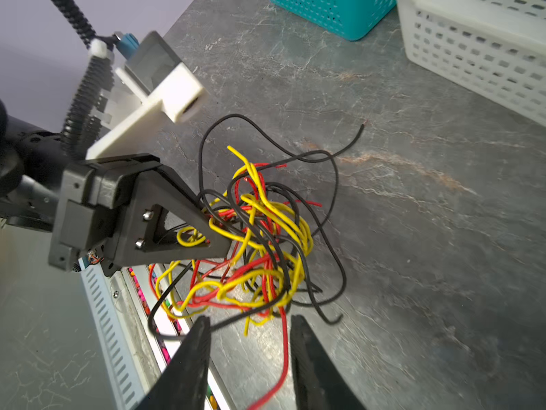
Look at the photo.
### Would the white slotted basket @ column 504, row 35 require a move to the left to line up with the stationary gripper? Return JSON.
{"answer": true}

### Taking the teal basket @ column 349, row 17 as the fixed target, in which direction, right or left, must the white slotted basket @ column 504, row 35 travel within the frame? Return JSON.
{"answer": "left"}

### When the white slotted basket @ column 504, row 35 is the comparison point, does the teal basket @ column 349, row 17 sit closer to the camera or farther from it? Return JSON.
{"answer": "farther"}

